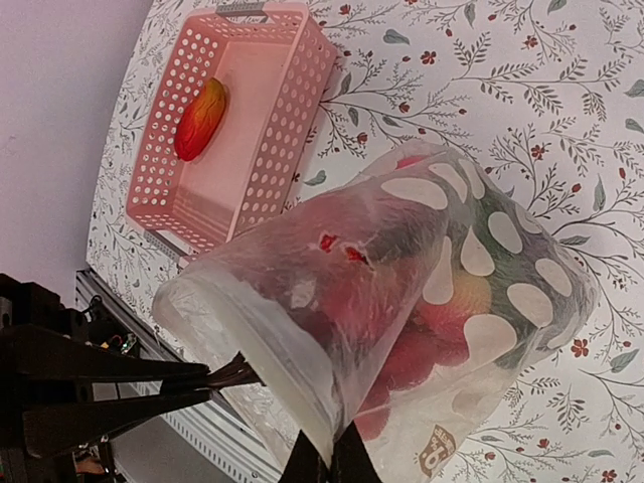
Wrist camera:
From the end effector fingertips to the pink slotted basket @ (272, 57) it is 41.4 centimetres.
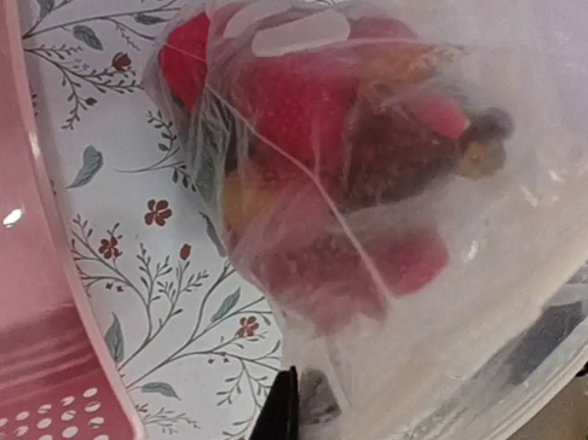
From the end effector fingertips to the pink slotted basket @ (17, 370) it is 19.5 centimetres.
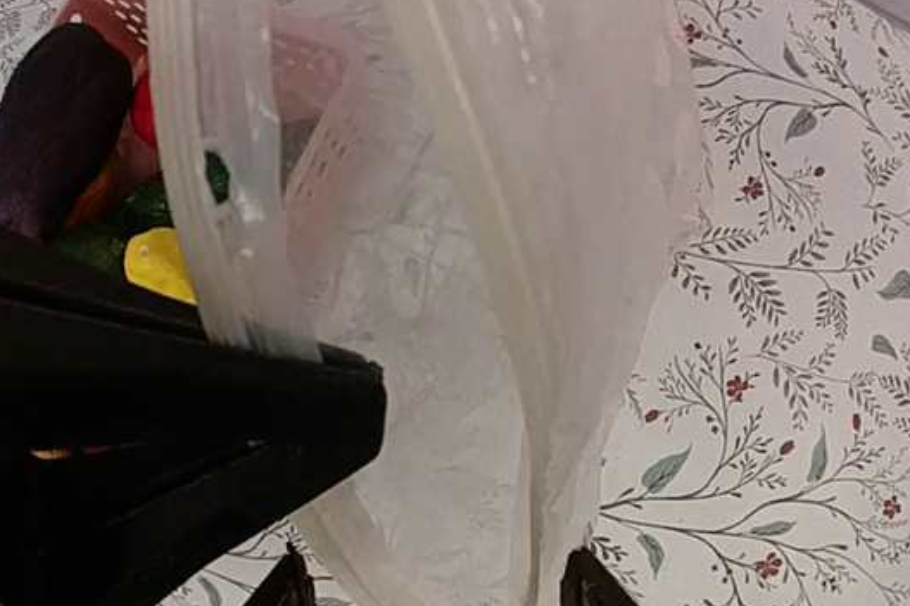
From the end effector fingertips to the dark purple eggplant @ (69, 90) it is 28.7 centimetres.
